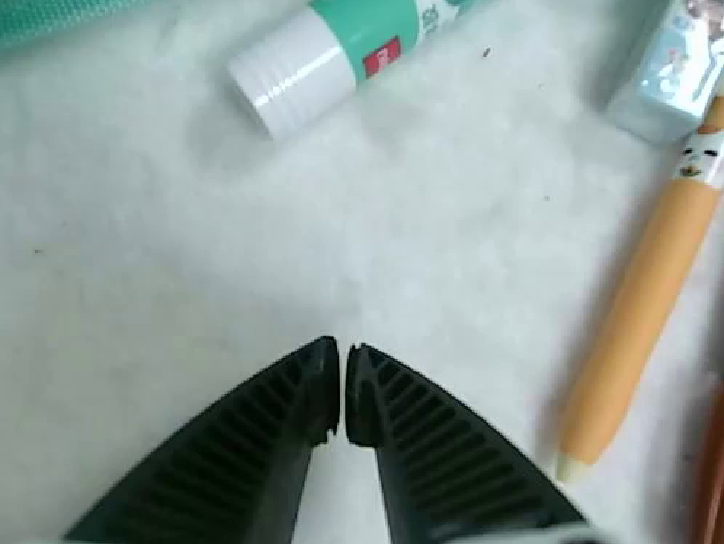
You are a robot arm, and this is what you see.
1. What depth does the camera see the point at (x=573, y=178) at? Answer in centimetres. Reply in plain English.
The distance from the camera to the point at (x=573, y=178) is 16.0cm.
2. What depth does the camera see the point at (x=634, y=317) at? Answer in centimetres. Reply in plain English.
The distance from the camera to the point at (x=634, y=317) is 15.0cm.
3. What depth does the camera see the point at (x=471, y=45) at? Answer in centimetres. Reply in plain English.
The distance from the camera to the point at (x=471, y=45) is 16.2cm.
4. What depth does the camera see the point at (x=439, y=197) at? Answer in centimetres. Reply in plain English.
The distance from the camera to the point at (x=439, y=197) is 15.6cm.
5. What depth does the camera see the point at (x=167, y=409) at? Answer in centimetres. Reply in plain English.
The distance from the camera to the point at (x=167, y=409) is 15.2cm.
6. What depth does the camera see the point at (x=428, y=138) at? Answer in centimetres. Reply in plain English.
The distance from the camera to the point at (x=428, y=138) is 15.7cm.
